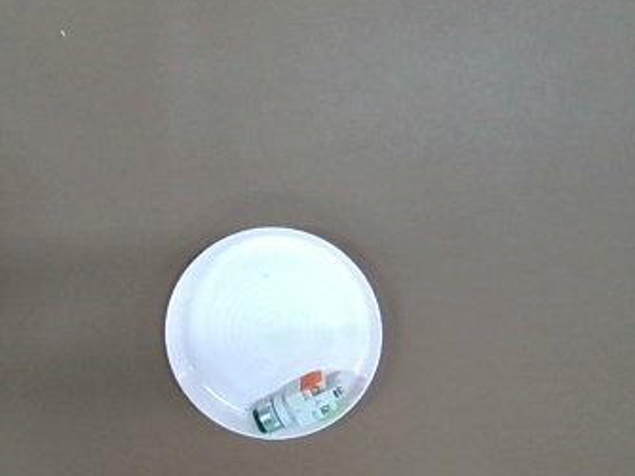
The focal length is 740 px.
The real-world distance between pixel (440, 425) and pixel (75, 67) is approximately forty-four centimetres.
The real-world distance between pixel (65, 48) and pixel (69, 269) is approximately nineteen centimetres.
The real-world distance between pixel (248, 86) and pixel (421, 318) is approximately twenty-five centimetres.
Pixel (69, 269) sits sixty-three centimetres from the camera.
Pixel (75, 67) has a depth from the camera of sixty-one centimetres.
